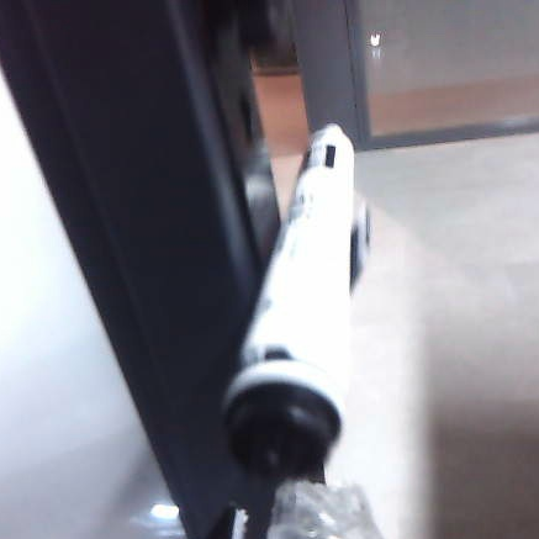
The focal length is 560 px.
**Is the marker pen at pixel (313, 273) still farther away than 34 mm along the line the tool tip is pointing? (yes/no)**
No

